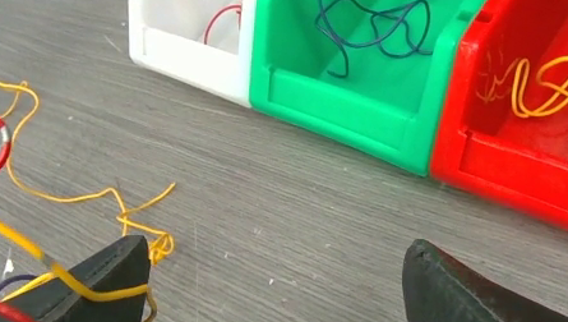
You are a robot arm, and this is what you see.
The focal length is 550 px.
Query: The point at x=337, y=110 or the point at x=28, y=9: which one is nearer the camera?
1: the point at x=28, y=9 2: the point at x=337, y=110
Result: 2
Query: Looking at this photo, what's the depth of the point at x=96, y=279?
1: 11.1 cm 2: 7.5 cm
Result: 1
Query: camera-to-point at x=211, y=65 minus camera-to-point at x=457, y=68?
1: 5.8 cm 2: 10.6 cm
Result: 2
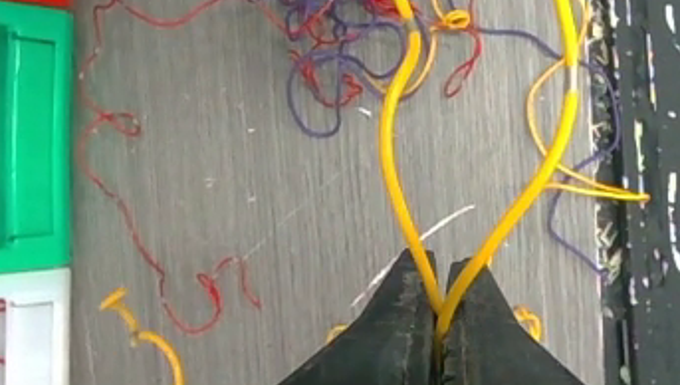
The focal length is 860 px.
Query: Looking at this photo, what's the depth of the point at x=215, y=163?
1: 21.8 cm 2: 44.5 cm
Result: 2
